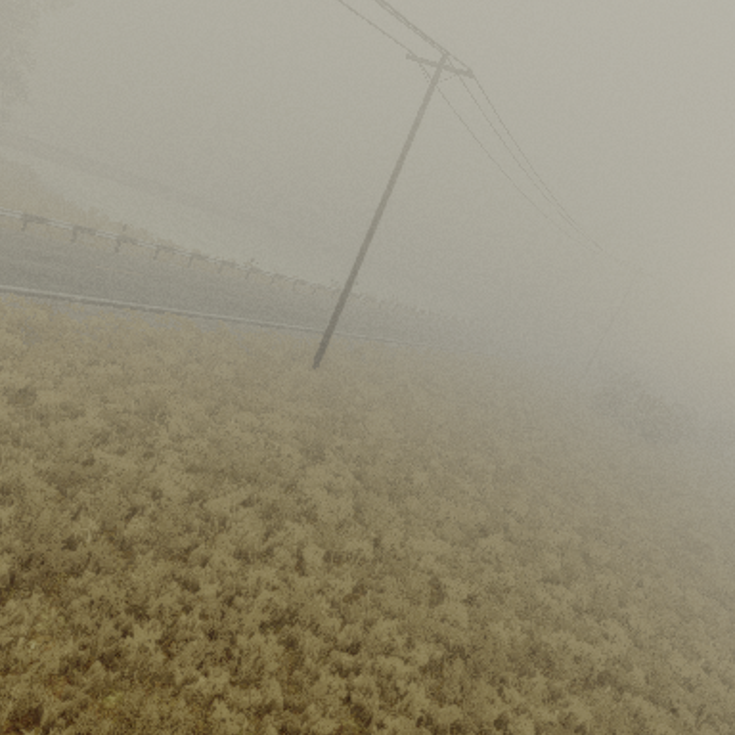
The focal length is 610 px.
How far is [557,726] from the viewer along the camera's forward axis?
9.42m

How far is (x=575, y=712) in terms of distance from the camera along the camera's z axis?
31.9 feet

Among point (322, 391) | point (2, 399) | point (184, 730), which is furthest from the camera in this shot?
point (322, 391)

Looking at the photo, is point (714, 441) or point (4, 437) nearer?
point (4, 437)

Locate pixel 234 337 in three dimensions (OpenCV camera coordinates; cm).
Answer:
(-442, -100, 2203)

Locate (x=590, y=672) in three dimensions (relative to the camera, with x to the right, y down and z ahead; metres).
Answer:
(4.22, 5.76, 11.01)

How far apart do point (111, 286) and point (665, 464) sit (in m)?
28.9

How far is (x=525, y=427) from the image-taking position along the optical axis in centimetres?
2822

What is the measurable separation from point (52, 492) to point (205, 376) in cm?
824

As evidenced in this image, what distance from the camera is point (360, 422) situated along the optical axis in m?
20.1

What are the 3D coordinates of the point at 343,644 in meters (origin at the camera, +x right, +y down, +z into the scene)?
(-0.31, 4.26, 9.53)

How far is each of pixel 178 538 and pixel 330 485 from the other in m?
4.98

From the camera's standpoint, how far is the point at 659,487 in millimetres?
26490

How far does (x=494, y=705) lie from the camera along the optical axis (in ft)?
30.5

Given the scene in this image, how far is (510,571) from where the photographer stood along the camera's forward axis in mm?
12958

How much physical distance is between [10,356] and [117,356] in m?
3.35

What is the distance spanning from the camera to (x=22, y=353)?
15767 millimetres

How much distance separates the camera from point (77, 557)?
922cm

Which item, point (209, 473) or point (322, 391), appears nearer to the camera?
point (209, 473)

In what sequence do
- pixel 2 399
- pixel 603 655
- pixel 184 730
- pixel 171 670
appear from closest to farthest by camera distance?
pixel 184 730 < pixel 171 670 < pixel 603 655 < pixel 2 399

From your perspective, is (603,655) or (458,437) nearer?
(603,655)

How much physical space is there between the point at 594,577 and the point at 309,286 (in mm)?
32369
